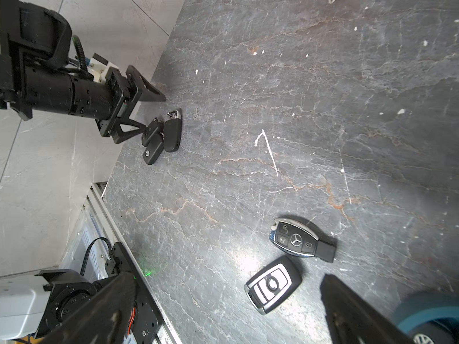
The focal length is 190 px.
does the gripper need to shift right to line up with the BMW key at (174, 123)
No
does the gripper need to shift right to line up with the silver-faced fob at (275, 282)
Yes
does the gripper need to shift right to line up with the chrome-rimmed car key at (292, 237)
Yes
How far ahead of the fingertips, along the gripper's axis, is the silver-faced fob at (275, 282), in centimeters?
About 8.8 centimeters
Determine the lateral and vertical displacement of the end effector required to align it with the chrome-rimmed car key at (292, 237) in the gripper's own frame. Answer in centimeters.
7.3 centimeters right, 7.7 centimeters down
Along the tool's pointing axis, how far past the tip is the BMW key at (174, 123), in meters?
About 0.314 meters
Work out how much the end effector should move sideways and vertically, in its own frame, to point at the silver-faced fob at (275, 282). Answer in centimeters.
5.3 centimeters right, 12.3 centimeters down
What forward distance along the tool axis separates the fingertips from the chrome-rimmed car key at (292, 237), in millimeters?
About 109 millimeters
